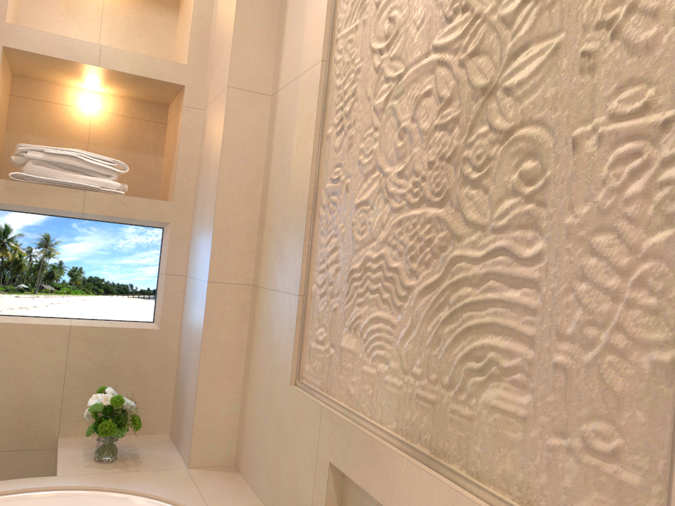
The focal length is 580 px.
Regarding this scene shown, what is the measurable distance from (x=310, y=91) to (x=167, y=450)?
51.3 inches

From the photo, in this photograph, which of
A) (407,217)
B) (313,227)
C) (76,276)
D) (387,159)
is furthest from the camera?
(76,276)

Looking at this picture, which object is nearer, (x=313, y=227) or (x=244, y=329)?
(x=313, y=227)

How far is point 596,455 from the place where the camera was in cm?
71

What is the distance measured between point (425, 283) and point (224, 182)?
3.36ft

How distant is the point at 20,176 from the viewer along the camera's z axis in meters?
2.02

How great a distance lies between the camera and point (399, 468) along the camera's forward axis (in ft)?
3.43

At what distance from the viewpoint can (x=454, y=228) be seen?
1.01m

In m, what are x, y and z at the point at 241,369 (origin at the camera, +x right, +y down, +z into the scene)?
(-0.32, 0.39, 1.94)

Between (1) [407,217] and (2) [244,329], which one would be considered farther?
(2) [244,329]

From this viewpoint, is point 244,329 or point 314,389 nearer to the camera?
point 314,389

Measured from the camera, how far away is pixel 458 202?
101 cm

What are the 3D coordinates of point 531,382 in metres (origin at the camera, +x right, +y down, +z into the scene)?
(0.27, 0.18, 0.82)

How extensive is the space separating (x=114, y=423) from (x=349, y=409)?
3.04ft

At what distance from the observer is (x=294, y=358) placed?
1.56 meters

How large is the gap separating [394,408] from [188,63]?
5.37 ft

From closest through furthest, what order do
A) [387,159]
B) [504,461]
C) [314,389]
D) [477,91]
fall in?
[504,461] → [477,91] → [387,159] → [314,389]

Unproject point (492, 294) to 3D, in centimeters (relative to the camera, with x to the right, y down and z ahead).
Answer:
(24, 6, 91)

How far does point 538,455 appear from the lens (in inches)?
31.1

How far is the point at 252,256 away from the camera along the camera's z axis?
1.95m

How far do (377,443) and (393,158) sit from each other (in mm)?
577

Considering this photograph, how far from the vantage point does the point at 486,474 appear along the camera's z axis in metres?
0.88

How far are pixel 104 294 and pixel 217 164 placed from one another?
2.17 feet
